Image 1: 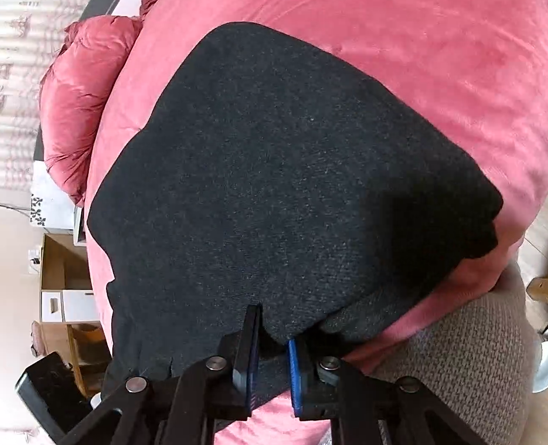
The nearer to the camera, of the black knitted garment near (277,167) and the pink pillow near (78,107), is the black knitted garment.
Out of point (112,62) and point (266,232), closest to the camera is point (266,232).
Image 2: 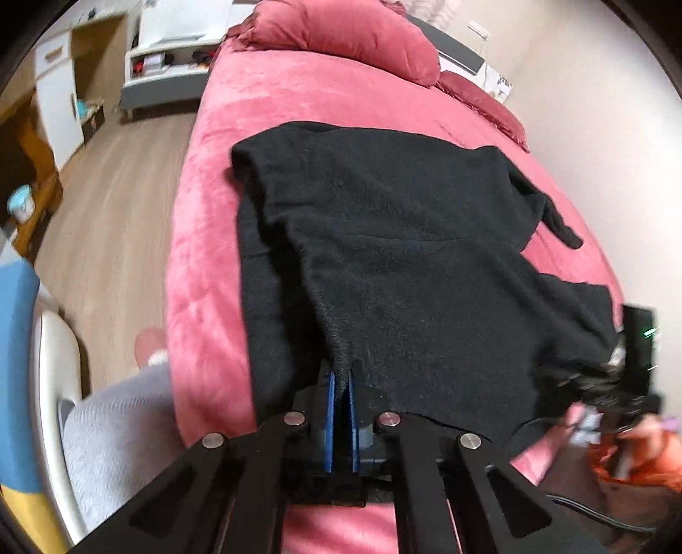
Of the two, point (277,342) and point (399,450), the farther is point (277,342).
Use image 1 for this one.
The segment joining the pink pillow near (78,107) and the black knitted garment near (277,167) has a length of 1142 mm.
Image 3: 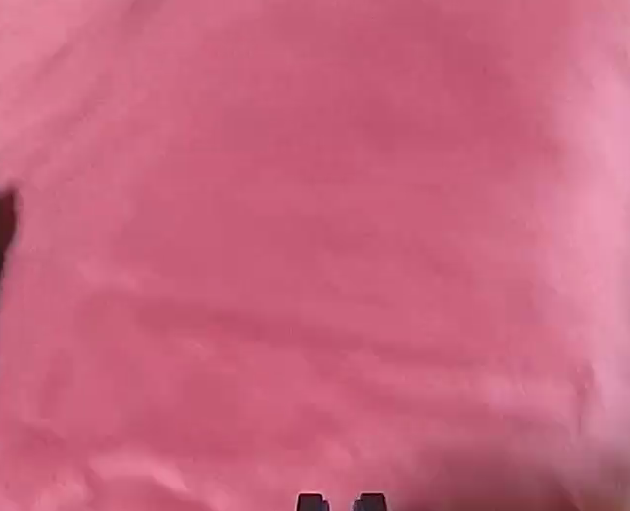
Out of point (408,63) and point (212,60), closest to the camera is point (408,63).
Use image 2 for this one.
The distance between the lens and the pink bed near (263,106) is 313 mm.
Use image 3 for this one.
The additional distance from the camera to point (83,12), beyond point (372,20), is 125 mm.
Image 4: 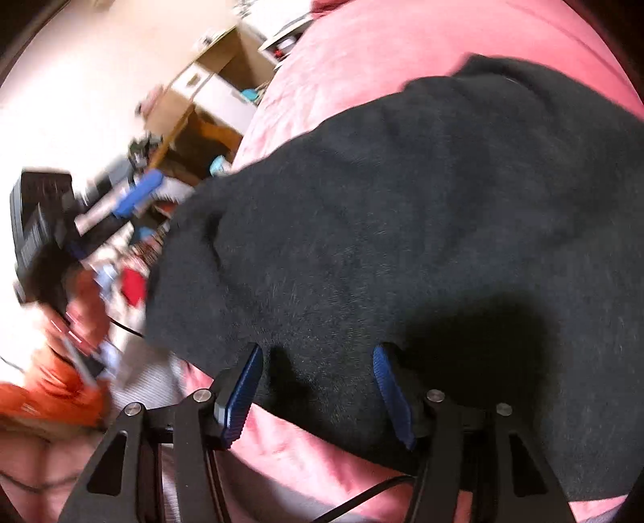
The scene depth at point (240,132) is 1274 mm.
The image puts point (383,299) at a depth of 121 mm.
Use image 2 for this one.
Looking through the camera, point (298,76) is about 422 mm away.
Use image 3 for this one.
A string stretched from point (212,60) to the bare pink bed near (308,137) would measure 86 mm.
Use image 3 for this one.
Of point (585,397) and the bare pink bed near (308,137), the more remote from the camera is the bare pink bed near (308,137).
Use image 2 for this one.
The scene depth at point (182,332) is 159 mm.
